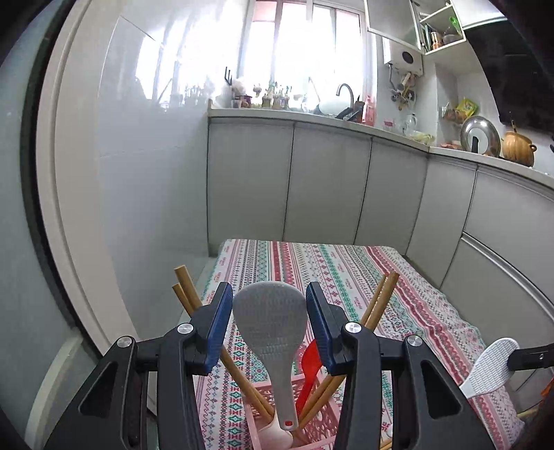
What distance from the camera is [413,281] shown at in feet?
1.630

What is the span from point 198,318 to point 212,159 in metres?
0.994

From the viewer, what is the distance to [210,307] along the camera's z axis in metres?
0.096

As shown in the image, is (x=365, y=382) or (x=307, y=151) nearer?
(x=365, y=382)

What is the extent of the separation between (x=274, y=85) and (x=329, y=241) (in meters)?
1.231

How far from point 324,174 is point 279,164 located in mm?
225

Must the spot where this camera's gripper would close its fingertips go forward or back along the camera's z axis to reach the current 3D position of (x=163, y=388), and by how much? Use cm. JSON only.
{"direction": "back", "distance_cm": 8.5}

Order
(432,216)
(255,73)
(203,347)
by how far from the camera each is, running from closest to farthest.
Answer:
(203,347) → (432,216) → (255,73)

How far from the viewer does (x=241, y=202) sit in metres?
1.046

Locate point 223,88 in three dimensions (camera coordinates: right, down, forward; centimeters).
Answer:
(-27.7, -85.2, 101.7)

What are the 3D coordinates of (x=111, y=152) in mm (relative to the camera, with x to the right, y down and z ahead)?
(-307, -158, 302)

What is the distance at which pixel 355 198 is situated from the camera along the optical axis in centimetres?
103.9

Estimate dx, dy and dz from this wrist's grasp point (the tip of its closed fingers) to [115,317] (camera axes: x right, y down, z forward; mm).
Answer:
(-192, 69, 66)

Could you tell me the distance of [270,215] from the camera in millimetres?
1073

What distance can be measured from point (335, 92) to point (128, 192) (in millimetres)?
1285

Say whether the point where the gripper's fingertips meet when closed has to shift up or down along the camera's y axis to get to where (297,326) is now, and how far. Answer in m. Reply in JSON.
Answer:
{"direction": "down", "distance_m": 0.019}

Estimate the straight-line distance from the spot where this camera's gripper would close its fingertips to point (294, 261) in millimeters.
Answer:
449

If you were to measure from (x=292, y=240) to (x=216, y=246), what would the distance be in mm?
415

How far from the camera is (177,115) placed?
55.6cm

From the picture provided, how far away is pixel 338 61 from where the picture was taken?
50.84 inches

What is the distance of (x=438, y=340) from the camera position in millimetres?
292

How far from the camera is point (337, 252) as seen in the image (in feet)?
2.111

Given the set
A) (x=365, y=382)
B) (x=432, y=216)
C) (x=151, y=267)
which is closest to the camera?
(x=365, y=382)

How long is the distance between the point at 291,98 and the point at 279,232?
1.061 m

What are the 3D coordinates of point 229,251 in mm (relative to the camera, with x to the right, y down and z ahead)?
(-116, 50, 586)

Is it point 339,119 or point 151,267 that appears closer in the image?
point 151,267

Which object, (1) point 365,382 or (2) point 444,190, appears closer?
(1) point 365,382
